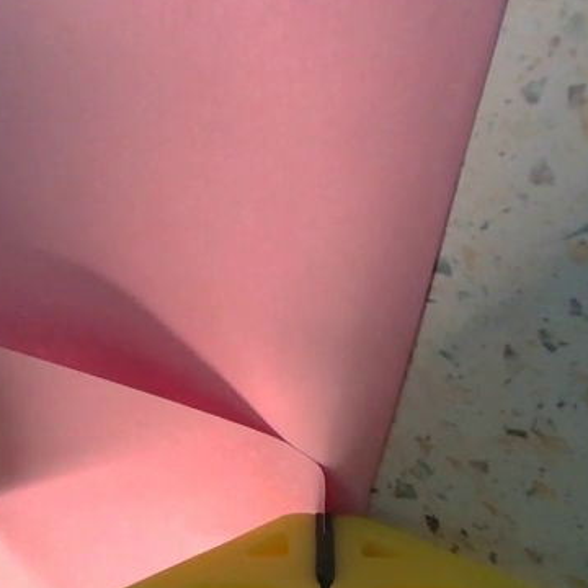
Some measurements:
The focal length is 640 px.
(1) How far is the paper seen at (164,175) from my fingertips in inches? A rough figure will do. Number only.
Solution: 2
